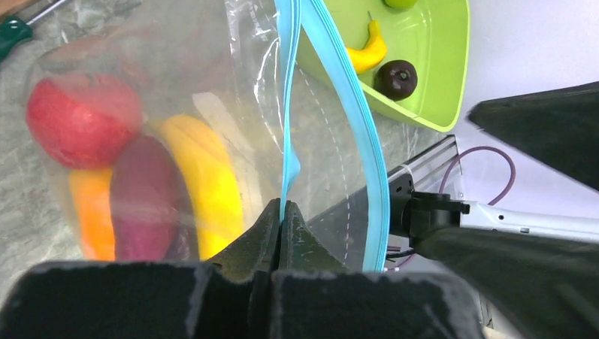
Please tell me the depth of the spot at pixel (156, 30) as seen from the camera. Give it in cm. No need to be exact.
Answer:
approximately 32 cm
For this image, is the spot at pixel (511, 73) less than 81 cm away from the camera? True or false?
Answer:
true
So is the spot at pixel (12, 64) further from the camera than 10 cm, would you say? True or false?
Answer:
true
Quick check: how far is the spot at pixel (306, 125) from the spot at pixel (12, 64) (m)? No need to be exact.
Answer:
approximately 0.31 m
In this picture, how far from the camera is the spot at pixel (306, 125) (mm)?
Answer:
approximately 445 mm
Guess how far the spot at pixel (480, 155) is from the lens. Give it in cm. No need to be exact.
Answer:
approximately 67 cm
